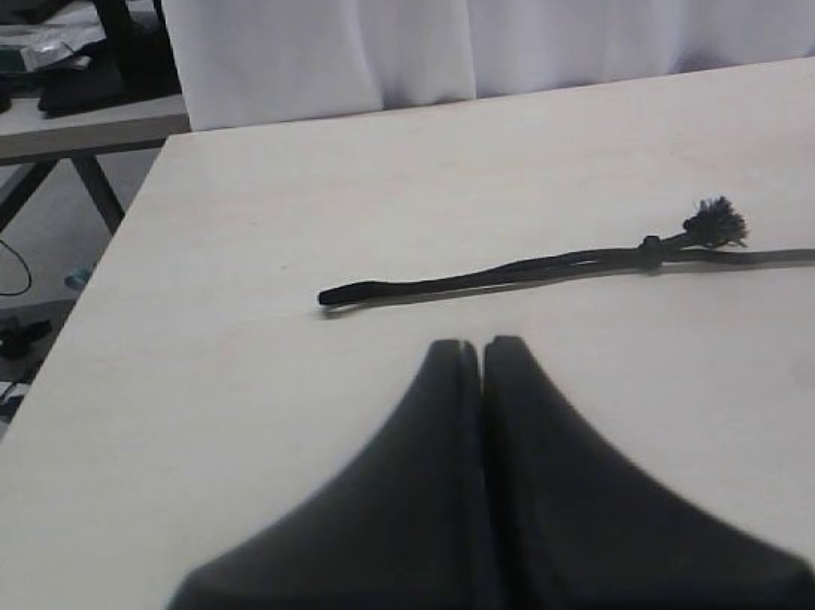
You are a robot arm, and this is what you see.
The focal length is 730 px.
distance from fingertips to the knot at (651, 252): 351 mm
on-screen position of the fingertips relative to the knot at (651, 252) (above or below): below
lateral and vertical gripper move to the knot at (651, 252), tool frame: right: 107 mm, then down: 101 mm
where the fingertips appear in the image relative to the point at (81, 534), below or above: above
